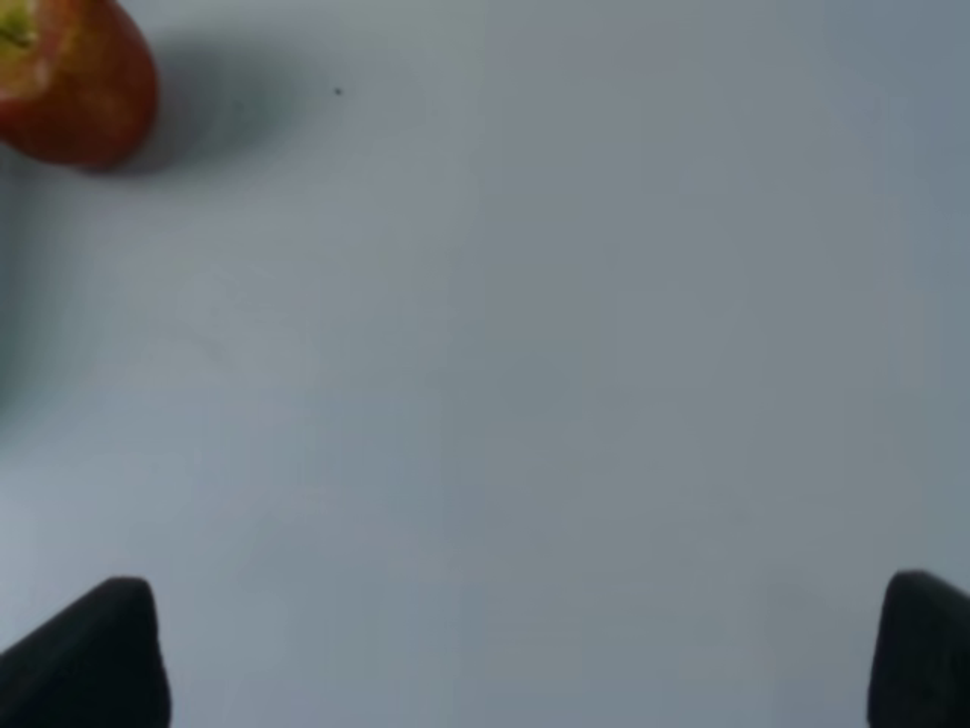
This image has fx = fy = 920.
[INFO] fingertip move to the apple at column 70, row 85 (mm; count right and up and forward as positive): (-165, +32, +304)
